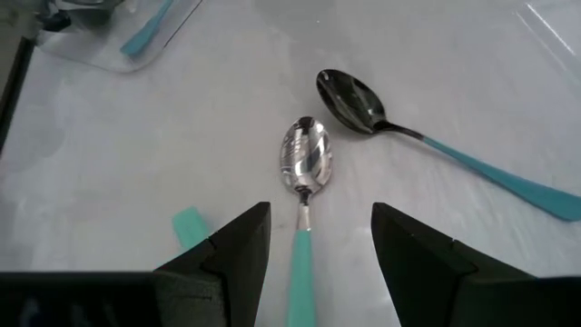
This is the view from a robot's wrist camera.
| measured depth of the spot at (43, 56) (centimeters) | 30.6 |
| more distant: the spot at (480, 136) or the spot at (141, 50) | spot at (141, 50) |
| the spot at (141, 50) distance from the spot at (43, 56) (centimeters) | 10.8 |
